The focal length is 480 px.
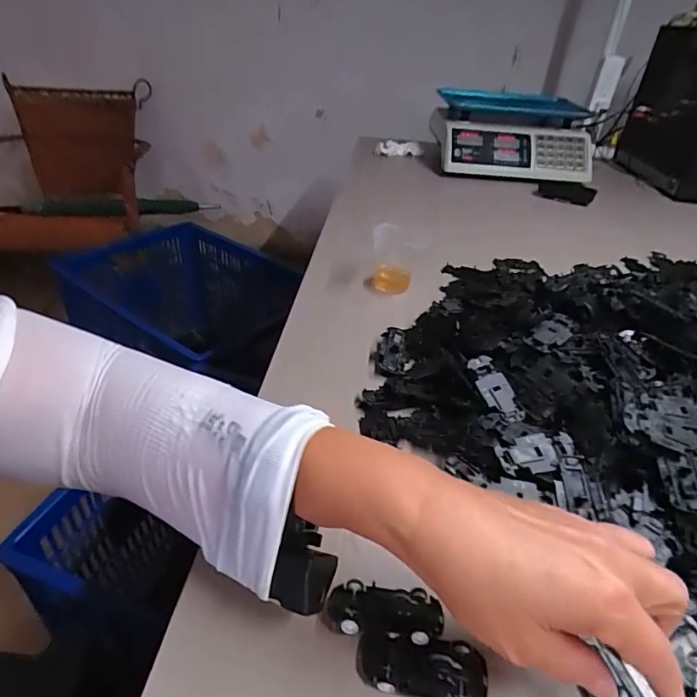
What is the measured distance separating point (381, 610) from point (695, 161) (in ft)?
4.07

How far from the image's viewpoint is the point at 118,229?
5.172 ft

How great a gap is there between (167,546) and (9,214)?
128.0cm

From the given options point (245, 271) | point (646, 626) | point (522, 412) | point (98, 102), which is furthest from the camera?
point (98, 102)

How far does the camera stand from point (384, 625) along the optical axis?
0.27 m

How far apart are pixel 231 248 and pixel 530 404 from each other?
1.30m

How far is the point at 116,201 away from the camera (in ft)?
5.20

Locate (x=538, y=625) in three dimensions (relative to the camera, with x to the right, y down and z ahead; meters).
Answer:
(0.082, 0.119, 0.209)

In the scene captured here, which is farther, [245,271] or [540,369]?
[245,271]

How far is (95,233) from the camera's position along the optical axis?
159.8 cm

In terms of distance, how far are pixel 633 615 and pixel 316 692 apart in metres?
0.16

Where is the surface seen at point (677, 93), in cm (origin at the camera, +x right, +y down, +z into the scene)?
(70.3, -54.4, 103.5)

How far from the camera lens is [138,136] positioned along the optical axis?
6.001 feet

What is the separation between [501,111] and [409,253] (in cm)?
66.3

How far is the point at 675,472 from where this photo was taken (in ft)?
1.16

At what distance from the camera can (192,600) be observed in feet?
0.92

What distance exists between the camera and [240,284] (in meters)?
1.59

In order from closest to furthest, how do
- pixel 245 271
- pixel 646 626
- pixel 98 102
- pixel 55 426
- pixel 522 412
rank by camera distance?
1. pixel 646 626
2. pixel 55 426
3. pixel 522 412
4. pixel 245 271
5. pixel 98 102

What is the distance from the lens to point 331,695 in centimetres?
25.4

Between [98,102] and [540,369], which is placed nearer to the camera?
[540,369]

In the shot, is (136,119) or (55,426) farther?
(136,119)

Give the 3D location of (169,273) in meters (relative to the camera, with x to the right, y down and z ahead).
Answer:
(-0.606, -0.253, 1.638)

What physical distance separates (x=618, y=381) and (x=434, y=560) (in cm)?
27.8
